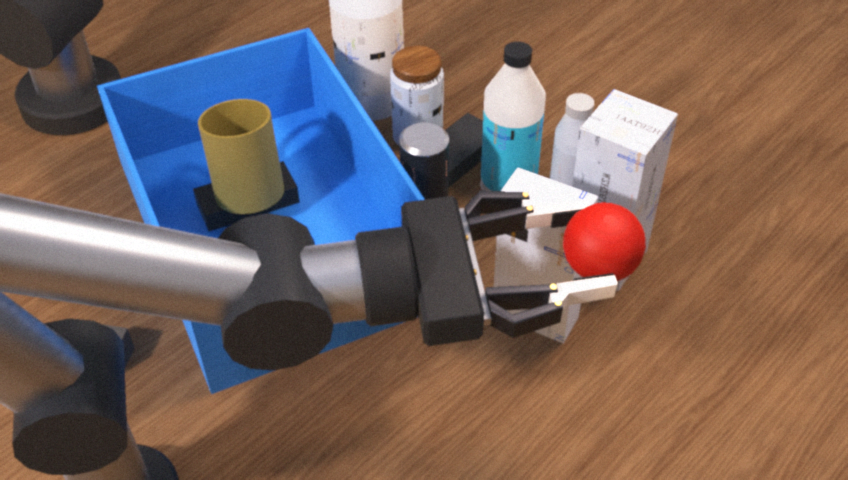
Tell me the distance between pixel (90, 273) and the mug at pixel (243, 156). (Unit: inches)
16.6 inches.
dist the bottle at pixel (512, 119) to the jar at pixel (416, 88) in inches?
5.5 inches.
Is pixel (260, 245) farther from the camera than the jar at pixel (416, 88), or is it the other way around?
The jar at pixel (416, 88).
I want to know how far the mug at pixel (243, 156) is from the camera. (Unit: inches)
42.3 inches.
